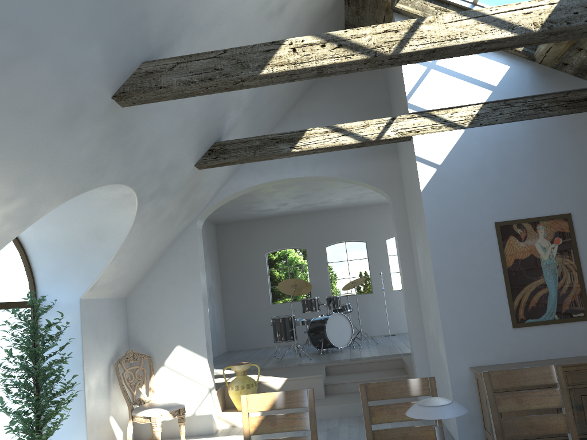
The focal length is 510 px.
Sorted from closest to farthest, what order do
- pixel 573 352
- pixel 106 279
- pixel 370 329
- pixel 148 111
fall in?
1. pixel 148 111
2. pixel 573 352
3. pixel 106 279
4. pixel 370 329

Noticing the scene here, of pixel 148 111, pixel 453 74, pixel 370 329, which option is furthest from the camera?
pixel 370 329

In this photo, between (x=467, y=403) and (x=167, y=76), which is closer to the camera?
(x=167, y=76)

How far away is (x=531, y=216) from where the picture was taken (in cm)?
507

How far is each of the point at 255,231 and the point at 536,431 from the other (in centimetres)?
927

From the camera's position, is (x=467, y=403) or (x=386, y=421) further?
(x=467, y=403)

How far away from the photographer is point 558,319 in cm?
490

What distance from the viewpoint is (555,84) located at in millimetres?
5224

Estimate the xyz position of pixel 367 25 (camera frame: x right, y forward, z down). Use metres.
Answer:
(0.87, 6.02, -2.30)

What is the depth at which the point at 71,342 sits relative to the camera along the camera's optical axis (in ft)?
18.0

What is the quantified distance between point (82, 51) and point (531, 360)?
4.65 metres

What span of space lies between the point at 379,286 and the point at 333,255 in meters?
1.25

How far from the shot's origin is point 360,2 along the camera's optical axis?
560cm

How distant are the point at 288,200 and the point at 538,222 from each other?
18.3 feet

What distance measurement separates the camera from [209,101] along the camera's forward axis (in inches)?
189

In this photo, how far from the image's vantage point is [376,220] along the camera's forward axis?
11641 mm

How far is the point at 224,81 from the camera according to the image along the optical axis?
3.51m

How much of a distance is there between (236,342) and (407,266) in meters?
6.29

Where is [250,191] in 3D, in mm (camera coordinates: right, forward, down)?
(-590, 6933, -395)

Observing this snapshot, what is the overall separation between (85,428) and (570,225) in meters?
5.36

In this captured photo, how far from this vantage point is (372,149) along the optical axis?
6.62 m

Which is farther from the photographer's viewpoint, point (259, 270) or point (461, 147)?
point (259, 270)

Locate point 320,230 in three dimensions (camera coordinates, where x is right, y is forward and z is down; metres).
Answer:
(0.62, 11.75, 0.23)
